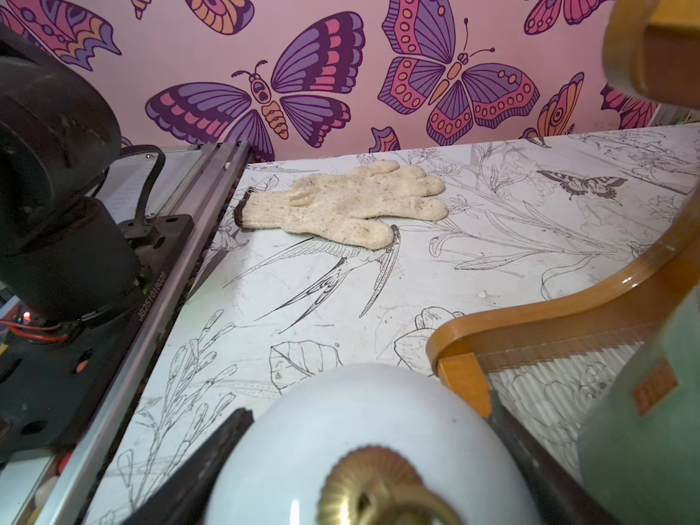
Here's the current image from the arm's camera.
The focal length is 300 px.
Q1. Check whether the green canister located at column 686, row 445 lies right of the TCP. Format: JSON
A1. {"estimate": true}

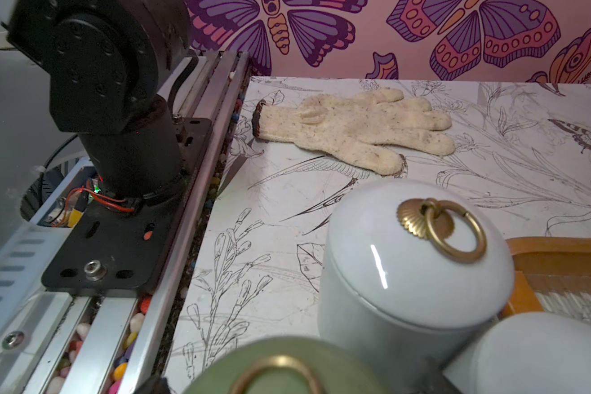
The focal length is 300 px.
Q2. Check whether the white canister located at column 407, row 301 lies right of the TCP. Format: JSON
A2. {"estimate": true}

